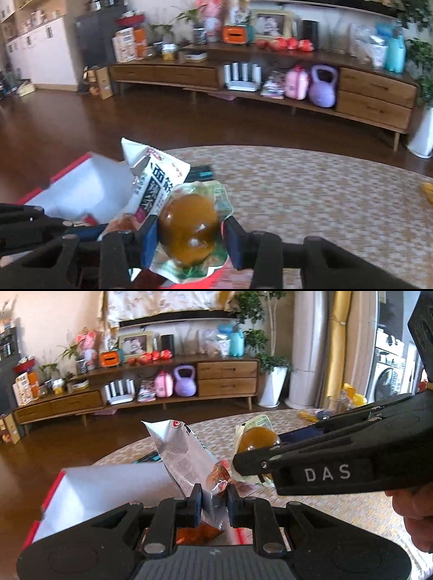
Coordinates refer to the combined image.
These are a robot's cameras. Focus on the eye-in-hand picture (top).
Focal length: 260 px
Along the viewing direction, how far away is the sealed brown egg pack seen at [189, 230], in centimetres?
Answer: about 12.5 cm
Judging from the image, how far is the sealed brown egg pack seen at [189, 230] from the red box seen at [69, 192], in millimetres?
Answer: about 357 mm
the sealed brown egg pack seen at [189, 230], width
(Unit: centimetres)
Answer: about 3.3 cm
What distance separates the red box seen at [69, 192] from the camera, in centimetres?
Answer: about 40.9 cm
